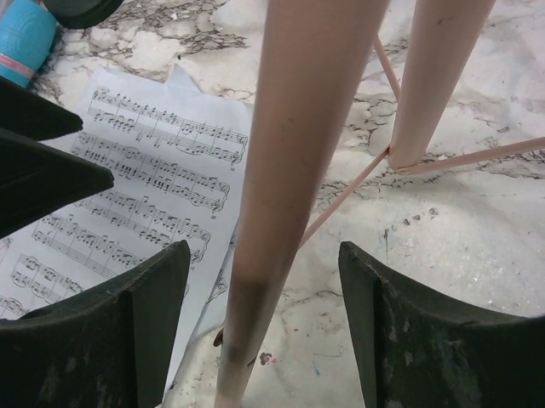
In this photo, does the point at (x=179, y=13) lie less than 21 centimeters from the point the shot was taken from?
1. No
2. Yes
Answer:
1. No
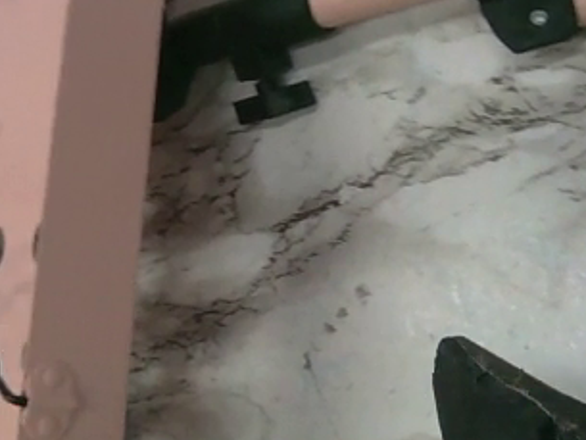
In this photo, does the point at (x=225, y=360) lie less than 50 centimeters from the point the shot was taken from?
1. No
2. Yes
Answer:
2. Yes
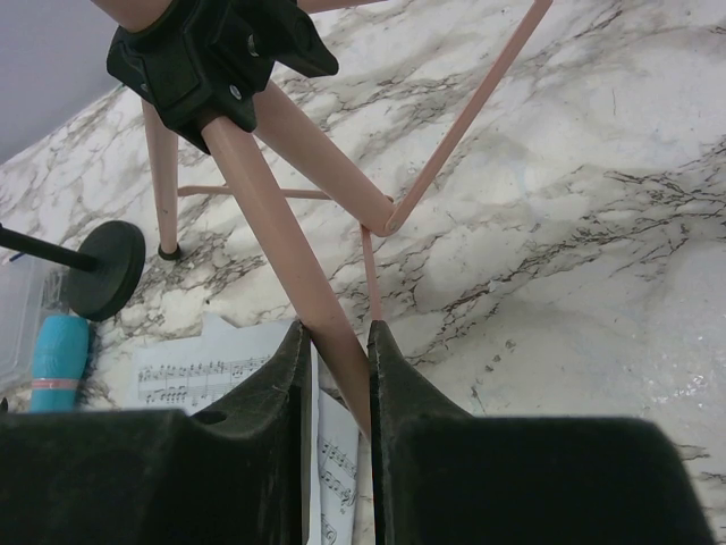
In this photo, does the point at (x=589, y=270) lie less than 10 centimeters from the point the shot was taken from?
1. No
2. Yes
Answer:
1. No
